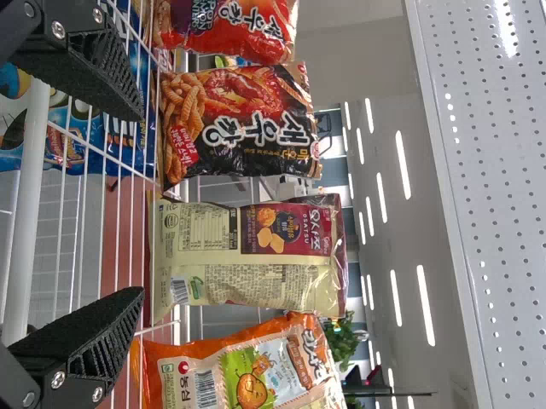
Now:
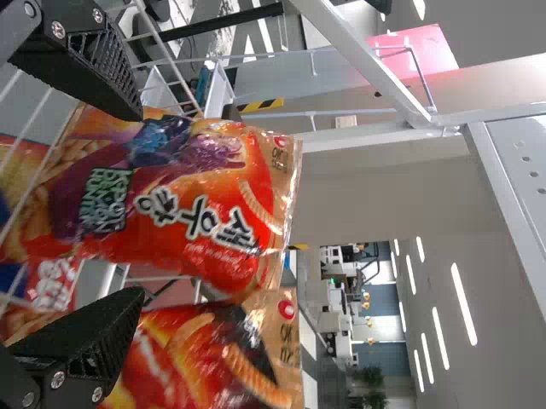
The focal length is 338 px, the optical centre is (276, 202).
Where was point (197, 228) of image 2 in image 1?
[254, 28]
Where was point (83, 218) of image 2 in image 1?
[192, 22]
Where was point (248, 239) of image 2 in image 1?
[279, 35]
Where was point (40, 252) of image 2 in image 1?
[170, 43]
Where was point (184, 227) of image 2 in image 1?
[247, 27]
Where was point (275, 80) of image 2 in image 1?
out of view
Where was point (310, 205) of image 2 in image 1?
hidden
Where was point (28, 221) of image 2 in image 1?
[161, 24]
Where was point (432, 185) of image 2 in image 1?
[383, 48]
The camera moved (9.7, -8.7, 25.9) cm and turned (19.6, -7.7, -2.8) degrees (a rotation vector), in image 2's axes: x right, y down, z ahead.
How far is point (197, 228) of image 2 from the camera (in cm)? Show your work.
In image 1: (254, 28)
Lens distortion: small
With the camera's turn undone = (254, 28) rotated by (-19.6, 7.7, 2.8) degrees = (305, 157)
Parallax in x = 305 − 197 = 108 px
Pixels from centre = 305 − 276 = 29 px
Depth = (focal length × move right − pixels from centre × move ahead) ÷ parallax = (338 × 9.7 − 29 × 25.9) ÷ 108 = (3278.6 − 751.1) ÷ 108 = 2527.5 ÷ 108 = 23.4 cm
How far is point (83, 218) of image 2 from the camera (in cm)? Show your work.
In image 1: (192, 22)
Lens distortion: small
With the camera's turn undone = (192, 22) rotated by (-19.6, 7.7, 2.8) degrees = (251, 152)
Parallax in x = 251 − 83 = 168 px
Pixels from centre = 251 − 276 = -25 px
Depth = (focal length × move right − pixels from centre × move ahead) ÷ parallax = (338 × 9.7 − (-25) × 25.9) ÷ 168 = (3278.6 − (-647.5)) ÷ 168 = 3926.1 ÷ 168 = 23.4 cm
